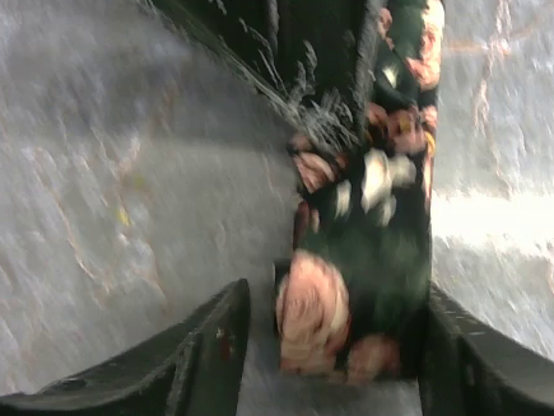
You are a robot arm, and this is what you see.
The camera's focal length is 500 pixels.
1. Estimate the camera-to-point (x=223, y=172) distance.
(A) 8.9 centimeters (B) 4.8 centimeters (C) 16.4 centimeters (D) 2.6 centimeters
(C)
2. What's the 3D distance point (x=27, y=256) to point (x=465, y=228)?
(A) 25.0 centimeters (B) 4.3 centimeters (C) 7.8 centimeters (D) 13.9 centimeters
(D)
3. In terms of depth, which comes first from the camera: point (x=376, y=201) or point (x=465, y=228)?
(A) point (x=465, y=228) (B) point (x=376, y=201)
(B)
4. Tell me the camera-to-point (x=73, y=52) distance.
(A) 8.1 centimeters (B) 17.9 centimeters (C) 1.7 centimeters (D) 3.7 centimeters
(B)
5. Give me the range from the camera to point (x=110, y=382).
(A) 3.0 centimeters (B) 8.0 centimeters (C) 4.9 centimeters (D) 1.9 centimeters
(B)
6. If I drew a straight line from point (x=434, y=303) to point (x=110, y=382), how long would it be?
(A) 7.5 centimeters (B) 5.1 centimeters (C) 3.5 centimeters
(A)
